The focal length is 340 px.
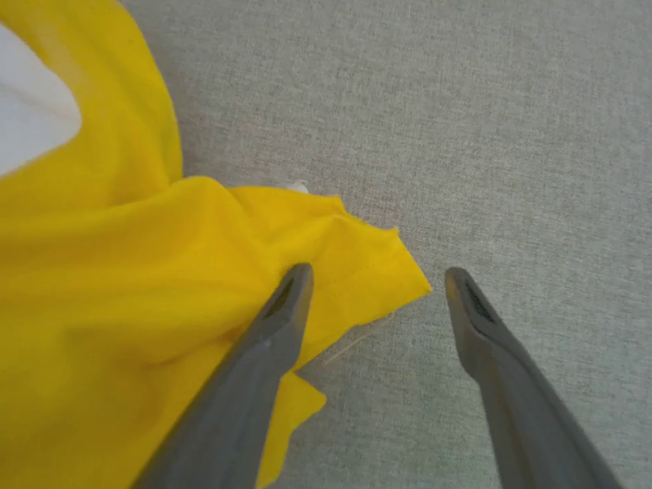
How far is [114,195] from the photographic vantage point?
9.9 centimetres

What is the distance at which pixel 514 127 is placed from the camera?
12.1 centimetres

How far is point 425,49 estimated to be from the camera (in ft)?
0.427

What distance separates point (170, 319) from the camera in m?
0.093

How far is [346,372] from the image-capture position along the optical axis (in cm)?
10.9

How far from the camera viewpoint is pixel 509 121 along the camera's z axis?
0.399 feet

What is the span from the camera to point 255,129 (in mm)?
126

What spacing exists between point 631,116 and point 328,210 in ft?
0.429

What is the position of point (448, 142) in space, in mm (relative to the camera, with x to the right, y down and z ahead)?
(46, -38, 121)

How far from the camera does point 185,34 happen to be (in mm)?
136

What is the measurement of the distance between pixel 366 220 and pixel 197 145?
0.219 feet

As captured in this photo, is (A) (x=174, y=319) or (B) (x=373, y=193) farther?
(B) (x=373, y=193)

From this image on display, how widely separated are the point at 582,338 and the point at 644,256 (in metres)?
0.041

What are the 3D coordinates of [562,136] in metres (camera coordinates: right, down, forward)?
(0.092, -0.042, 0.119)

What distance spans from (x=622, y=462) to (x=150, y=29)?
233 millimetres

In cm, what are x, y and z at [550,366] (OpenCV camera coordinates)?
(7.6, 4.2, 10.4)

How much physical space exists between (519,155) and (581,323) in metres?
0.065

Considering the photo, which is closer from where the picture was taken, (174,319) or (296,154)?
(174,319)

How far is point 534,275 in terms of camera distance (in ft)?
0.361

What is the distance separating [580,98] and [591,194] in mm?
42

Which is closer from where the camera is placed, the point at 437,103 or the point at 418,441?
the point at 418,441
